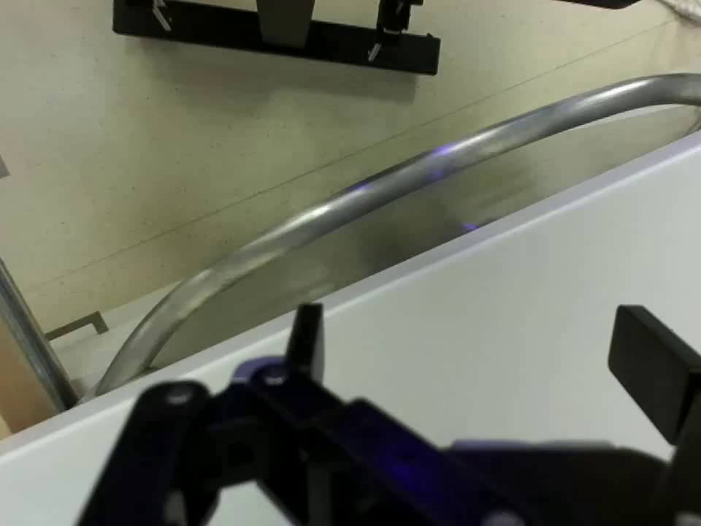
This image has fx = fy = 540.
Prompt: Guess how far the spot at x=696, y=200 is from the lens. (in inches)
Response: I'd estimate 13.3 inches.

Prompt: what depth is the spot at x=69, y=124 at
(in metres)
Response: The spot at x=69, y=124 sits about 1.226 metres away.

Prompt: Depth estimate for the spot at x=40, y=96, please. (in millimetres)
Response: Estimated at 1210 millimetres.

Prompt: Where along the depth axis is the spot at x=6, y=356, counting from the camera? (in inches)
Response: I'd say 17.2 inches.

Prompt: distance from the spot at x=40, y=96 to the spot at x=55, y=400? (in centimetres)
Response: I'd say 98.4 centimetres.

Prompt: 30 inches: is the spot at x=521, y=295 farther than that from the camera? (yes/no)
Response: no

